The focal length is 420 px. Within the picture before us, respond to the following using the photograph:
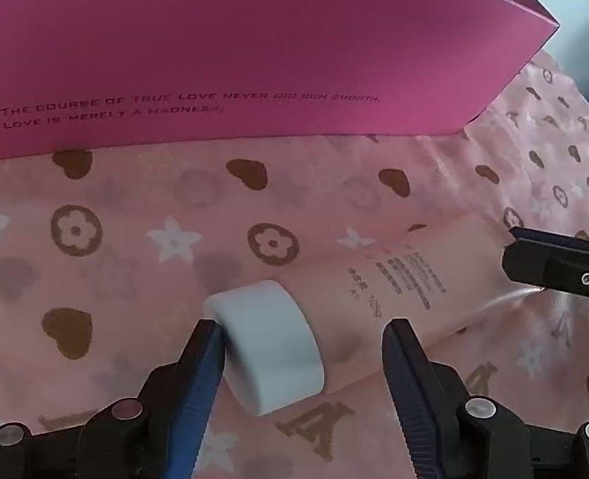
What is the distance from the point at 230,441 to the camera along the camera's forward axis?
12.5cm

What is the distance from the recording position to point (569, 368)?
0.602ft

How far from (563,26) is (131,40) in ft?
2.313

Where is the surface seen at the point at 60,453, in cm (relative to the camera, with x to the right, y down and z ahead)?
(-4.6, 4.2, 6.4)

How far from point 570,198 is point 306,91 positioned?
9.16 inches

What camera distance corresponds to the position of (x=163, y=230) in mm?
158

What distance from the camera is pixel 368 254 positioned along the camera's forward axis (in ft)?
0.492

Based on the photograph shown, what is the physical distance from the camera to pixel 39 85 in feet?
0.409

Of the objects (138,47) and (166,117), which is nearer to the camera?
(138,47)

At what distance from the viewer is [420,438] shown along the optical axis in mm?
80

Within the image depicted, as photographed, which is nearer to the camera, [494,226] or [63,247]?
[63,247]

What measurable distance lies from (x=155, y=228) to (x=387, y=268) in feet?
0.294

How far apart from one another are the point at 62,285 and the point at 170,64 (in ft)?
0.296

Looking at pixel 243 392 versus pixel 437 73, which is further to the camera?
pixel 437 73

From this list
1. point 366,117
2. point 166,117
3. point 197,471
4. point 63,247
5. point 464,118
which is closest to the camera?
point 197,471

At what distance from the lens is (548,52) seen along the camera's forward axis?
570 mm

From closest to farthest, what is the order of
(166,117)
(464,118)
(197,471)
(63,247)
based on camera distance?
(197,471)
(63,247)
(166,117)
(464,118)

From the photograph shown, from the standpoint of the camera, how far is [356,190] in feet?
0.665

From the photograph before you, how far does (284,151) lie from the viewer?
201 mm

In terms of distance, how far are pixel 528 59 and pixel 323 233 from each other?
0.530 ft

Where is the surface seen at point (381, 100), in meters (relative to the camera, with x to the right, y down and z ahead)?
(0.044, -0.071, 0.202)

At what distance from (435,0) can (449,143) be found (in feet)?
0.394

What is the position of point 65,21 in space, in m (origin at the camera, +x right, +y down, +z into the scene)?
(-0.075, -0.070, 0.107)
